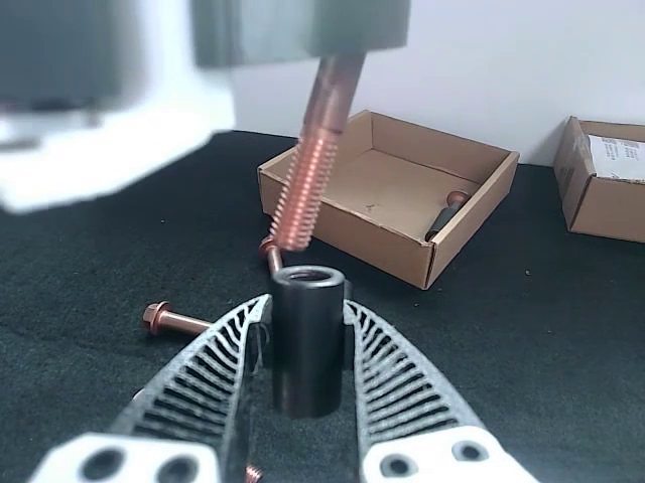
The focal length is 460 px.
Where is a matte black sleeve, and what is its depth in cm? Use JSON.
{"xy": [306, 342], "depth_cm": 12.2}
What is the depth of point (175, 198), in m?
0.402
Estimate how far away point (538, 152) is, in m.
0.435
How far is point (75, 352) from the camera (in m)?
0.272
